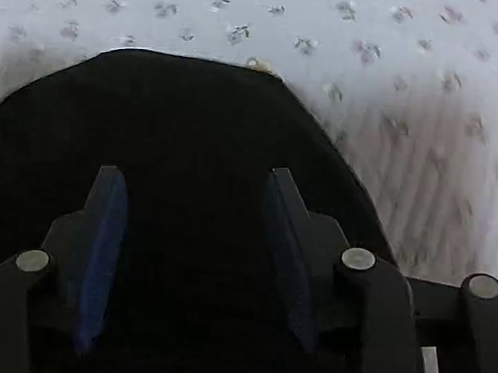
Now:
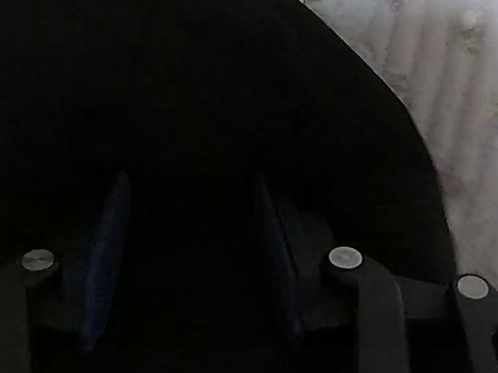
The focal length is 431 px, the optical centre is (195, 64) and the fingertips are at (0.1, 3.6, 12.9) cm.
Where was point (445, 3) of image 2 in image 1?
[423, 141]
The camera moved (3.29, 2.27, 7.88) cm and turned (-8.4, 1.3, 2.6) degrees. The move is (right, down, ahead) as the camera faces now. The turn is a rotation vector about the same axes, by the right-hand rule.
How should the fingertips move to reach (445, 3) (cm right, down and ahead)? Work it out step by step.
Same point in image 1: (423, 141)
Lens distortion: too large to triangulate
Depth ≈ 11.8 cm
Right of the camera ≈ 7.9 cm
Down from the camera ≈ -1.9 cm
Offset = (right, down, depth) − fingertips = (7.9, -1.9, 11.8) − (0.1, 3.6, 12.9) = (7.8, -5.5, -1.1) cm
Between the fingers? no
